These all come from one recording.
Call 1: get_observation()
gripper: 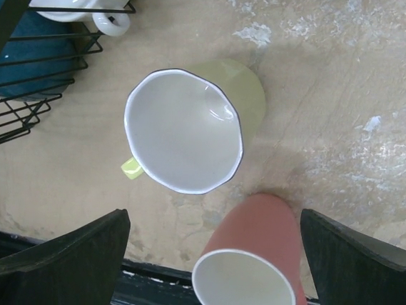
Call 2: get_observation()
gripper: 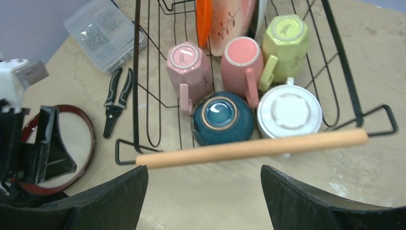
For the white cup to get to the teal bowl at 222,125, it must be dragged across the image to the left.
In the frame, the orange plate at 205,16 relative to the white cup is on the left.
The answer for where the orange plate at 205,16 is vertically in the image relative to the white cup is up.
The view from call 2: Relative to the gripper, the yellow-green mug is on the right.
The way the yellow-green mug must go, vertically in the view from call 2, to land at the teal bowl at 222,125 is down.
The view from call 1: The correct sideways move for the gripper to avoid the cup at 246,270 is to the left.
